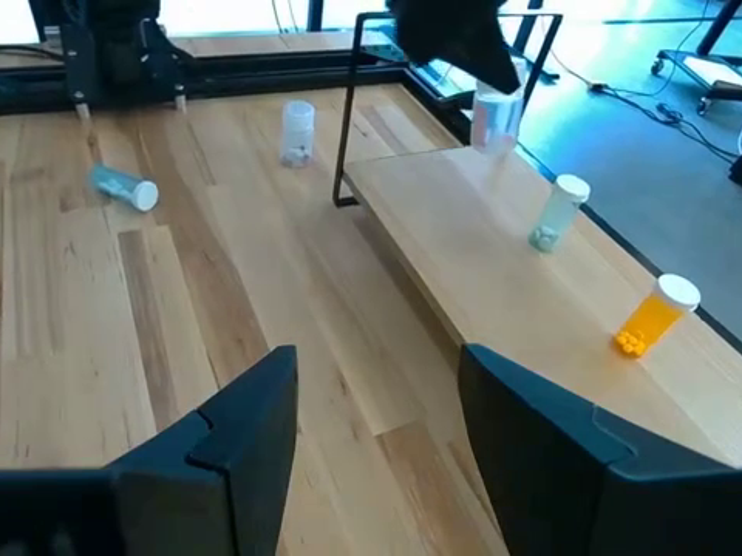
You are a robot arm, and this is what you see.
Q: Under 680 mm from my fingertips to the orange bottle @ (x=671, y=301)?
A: Yes.
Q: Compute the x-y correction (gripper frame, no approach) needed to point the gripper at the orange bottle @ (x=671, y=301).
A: Right: 197 mm / down: 67 mm.
